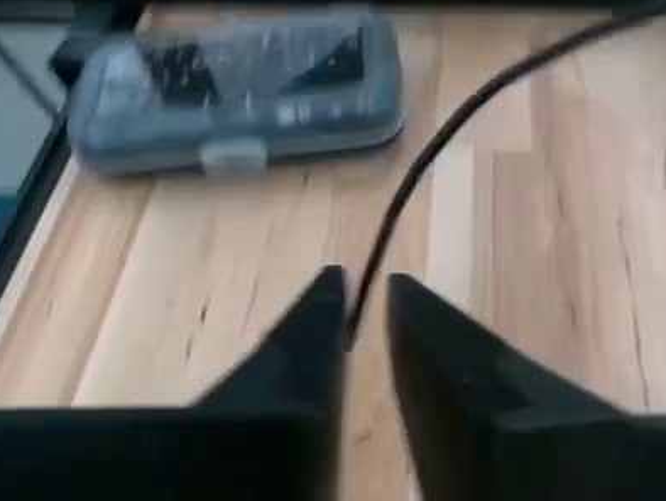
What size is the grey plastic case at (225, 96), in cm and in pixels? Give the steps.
Actual size ≈ 15.5 cm
Opposite edges: (70, 112), (399, 79)
Size in the image = √((399 − 70)² + (112 − 79)²) = 331 px
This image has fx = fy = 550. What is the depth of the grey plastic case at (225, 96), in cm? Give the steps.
Depth = focal length × actual size / size in the image = 550 × 15.5 / 331 = 25.8 cm
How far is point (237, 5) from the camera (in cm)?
31.9
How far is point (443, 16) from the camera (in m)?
0.30
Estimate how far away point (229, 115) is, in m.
0.24
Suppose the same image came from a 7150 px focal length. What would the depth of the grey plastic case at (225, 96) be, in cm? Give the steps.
Depth = focal length × actual size / size in the image = 7150 × 15.5 / 331 = 334.8 cm
